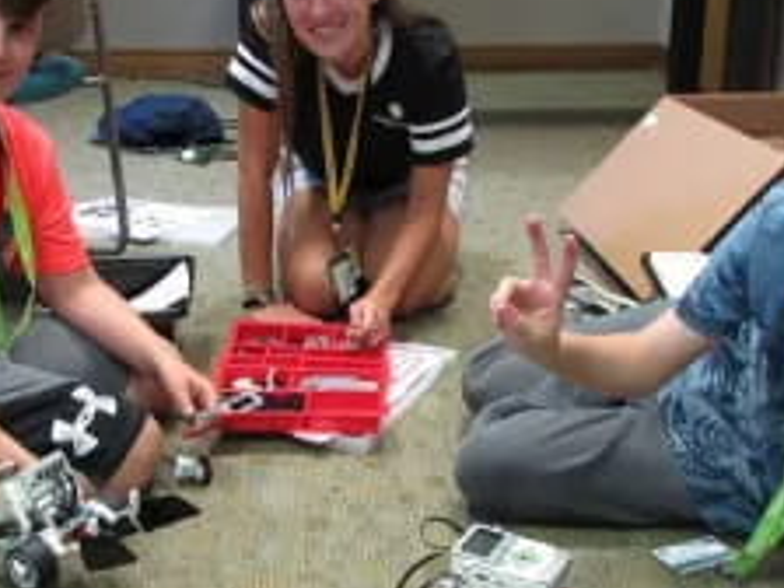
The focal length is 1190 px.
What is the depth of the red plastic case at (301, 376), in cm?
175.2
